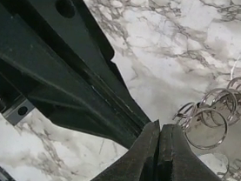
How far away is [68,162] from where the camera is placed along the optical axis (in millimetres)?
544

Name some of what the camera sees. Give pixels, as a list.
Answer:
- fanned rings (233, 120)

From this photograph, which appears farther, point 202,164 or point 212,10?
point 212,10

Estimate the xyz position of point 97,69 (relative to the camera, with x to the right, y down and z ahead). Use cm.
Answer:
(-1.0, -1.0, 17.0)

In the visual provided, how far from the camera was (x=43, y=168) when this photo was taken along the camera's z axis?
1.886ft

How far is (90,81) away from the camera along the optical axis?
17.1 cm

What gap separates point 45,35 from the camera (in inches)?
6.83

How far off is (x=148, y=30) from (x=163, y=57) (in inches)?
1.98

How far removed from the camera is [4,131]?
2.122ft

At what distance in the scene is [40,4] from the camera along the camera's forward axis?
0.548ft

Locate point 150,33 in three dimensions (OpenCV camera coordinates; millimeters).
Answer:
(42, -81, 484)

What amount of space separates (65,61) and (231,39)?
0.289 meters

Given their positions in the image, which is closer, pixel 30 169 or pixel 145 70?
pixel 145 70

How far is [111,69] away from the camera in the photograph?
17.8 centimetres

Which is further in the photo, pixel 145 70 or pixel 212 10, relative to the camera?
pixel 145 70

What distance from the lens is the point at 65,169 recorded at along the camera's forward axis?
54.6 centimetres
